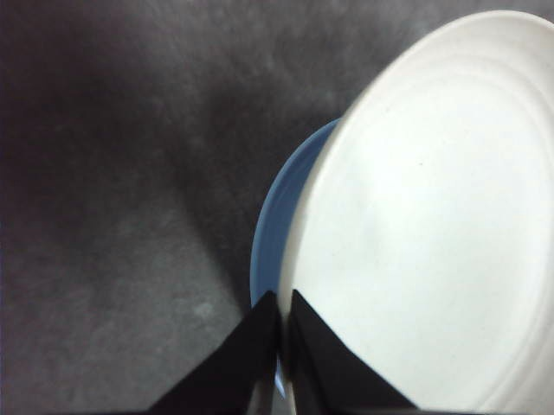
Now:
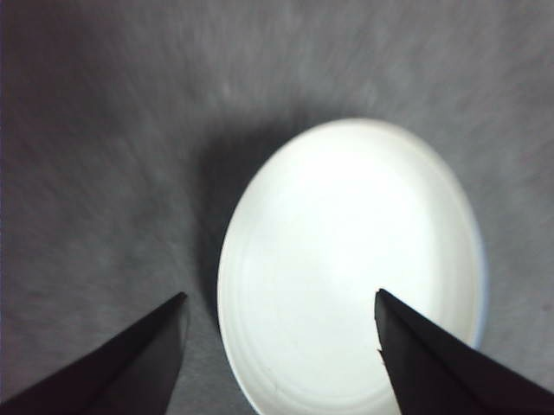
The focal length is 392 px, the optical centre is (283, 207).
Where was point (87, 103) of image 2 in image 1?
[125, 51]
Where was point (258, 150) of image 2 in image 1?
[299, 126]
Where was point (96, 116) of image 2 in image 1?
[133, 66]
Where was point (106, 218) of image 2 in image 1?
[135, 179]
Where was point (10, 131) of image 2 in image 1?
[37, 70]
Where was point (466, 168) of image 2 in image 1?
hidden
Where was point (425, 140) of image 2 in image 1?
hidden
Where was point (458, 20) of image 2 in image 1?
hidden
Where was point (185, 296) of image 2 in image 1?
on the gripper
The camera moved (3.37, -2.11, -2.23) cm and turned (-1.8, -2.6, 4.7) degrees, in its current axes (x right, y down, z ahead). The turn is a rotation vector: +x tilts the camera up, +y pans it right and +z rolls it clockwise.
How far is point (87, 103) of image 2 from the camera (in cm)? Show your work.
Match in image 1: (125, 51)
Lens distortion: small
Corrected for the turn = (125, 51) rotated by (1.8, 2.6, -4.7) degrees = (131, 52)
Shift in y = 52 - 103 = -51 px
Pixels from centre = 52 - 207 = -155 px
Depth = (focal length · move down - pixels from centre · move ahead) / shift = (392 · (-2.11) - (-155) · (-2.23)) / (-51) = (-827.12 - 345.65) / (-51) = -1172.77 / (-51) = 23.0 cm
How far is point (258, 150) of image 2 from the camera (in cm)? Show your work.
Match in image 1: (299, 126)
Lens distortion: small
Corrected for the turn = (299, 126) rotated by (1.8, 2.6, -4.7) degrees = (310, 111)
Shift in x = 310 - 258 = 52 px
Pixels from centre = 310 - 283 = 27 px
Depth = (focal length · move right - pixels from centre · move ahead) / shift = (392 · 3.37 - 27 · (-2.23)) / 52 = (1321.04 - (-60.21)) / 52 = 1381.25 / 52 = 26.6 cm
